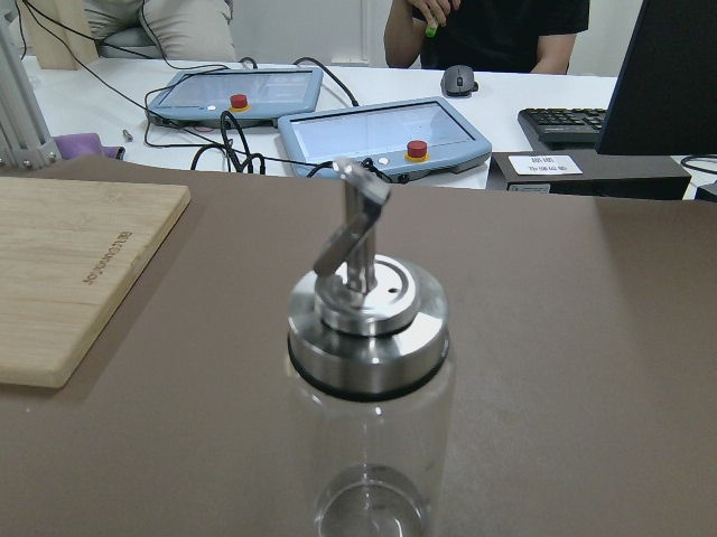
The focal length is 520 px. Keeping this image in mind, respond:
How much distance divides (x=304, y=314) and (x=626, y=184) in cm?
58.4

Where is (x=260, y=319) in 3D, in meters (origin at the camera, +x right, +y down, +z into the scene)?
(-0.075, 0.040, 0.389)

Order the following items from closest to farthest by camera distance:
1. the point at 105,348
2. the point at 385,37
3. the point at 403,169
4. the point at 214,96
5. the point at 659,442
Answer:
the point at 659,442, the point at 105,348, the point at 403,169, the point at 214,96, the point at 385,37

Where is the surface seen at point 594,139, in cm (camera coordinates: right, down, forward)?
(36.6, -20.0, 80.8)

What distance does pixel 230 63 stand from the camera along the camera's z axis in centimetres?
115.8

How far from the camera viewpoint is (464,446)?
1.002 ft

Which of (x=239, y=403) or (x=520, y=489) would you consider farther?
(x=239, y=403)

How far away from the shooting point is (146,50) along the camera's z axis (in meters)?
1.429

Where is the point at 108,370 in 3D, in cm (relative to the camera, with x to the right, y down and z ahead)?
(-17.1, 7.1, 35.1)

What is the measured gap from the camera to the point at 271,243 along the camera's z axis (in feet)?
1.519

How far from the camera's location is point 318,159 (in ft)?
2.462

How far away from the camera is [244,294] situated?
41.0 centimetres

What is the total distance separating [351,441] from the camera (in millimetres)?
174

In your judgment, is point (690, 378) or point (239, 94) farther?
point (239, 94)

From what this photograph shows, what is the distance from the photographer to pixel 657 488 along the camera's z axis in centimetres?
28.5

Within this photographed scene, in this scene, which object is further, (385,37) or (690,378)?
(385,37)

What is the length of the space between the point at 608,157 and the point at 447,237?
1.085 ft

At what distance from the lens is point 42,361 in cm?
33.6

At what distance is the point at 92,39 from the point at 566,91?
105.2 centimetres

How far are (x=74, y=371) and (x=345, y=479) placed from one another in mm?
248

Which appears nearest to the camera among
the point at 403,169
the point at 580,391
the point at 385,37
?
the point at 580,391

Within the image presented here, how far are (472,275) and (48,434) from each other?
0.318 m

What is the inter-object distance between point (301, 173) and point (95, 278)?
0.365 m
